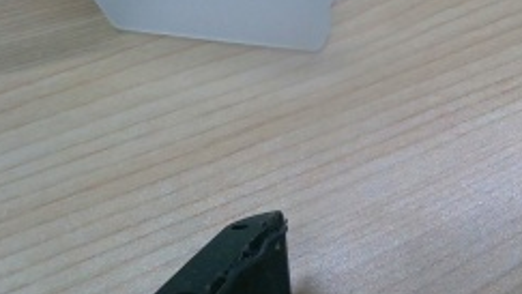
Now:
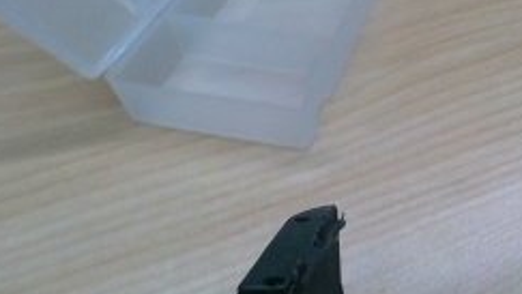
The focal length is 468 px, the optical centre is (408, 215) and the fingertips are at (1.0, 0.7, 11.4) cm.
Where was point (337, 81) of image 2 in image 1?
out of view
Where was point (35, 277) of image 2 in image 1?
[10, 208]
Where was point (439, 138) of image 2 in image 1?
[475, 33]
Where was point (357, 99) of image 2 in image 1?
out of view
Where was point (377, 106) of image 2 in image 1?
[399, 0]
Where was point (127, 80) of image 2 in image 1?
out of view
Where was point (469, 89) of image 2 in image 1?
out of view
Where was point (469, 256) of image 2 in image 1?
out of view
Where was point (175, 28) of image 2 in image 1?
out of view
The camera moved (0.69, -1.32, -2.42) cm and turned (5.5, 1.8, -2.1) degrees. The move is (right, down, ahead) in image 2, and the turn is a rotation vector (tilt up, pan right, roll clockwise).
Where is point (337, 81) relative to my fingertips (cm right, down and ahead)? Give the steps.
In image 1: out of view, so can't triangulate
Estimated depth ≈ 19.2 cm
Right of the camera = (x - centre x) · depth / focal length = (337 - 408) · 19.2 / 468 = -2.9 cm
Down from the camera = (y - centre y) · depth / focal length = (81 - 215) · 19.2 / 468 = -5.5 cm
From the fingertips = (right, down, depth) - fingertips = (-2.9, -5.5, 19.2) - (1.0, 0.7, 11.4) = (-3.9, -6.2, 7.8) cm
Between the fingers? no
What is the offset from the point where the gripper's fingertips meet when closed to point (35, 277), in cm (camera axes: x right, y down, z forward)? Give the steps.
In image 1: (10, 208)
Lens distortion: small
Corrected for the turn = (10, 208) rotated by (-5.5, -1.8, 2.1) degrees = (-17, 238)
Disparity in x = -17 - 35 = -52 px
Pixels from centre = -17 - 408 = -425 px
Depth = (focal length · move right - pixels from centre · move ahead) / disparity = (468 · 0.69 - (-425) · (-2.42)) / (-52) = (322.92 - 1028.5) / (-52) = -705.58 / (-52) = 13.6 cm
Right of the camera ≈ -11.0 cm
Down from the camera ≈ 1.9 cm
From the fingertips = (right, down, depth) - fingertips = (-11.0, 1.9, 13.6) - (1.0, 0.7, 11.4) = (-12.0, 1.2, 2.2) cm
Between the fingers? no
